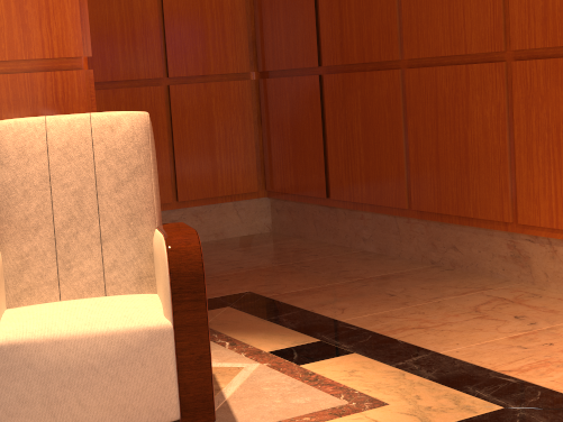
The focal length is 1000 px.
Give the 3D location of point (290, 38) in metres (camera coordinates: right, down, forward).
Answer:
(0.06, -1.08, 6.21)

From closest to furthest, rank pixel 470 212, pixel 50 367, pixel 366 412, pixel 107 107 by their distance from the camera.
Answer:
1. pixel 50 367
2. pixel 366 412
3. pixel 470 212
4. pixel 107 107

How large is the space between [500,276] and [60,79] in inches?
93.2

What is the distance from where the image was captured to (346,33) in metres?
5.67

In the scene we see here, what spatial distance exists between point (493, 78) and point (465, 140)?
370 mm

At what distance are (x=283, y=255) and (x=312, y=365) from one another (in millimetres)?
2295

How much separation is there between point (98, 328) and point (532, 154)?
241 cm

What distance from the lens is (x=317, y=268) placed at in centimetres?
541

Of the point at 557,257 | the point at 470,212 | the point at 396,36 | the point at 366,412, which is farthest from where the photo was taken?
the point at 396,36

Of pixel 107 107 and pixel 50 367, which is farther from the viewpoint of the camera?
pixel 107 107

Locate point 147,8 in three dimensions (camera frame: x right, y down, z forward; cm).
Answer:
(-84, -127, 619)

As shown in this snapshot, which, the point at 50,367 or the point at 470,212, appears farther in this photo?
the point at 470,212

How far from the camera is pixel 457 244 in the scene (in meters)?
5.13

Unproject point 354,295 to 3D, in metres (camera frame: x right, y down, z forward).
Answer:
(0.34, 0.40, 4.70)

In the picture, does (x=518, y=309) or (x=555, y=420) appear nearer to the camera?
(x=555, y=420)

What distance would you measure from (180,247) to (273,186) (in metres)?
3.73

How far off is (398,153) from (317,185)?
0.88 meters

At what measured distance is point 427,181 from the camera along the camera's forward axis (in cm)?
520

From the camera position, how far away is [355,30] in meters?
5.59

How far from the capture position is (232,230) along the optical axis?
668 centimetres

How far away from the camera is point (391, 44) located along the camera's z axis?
5.32 m

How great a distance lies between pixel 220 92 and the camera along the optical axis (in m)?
6.50

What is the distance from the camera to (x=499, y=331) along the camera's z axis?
12.8ft
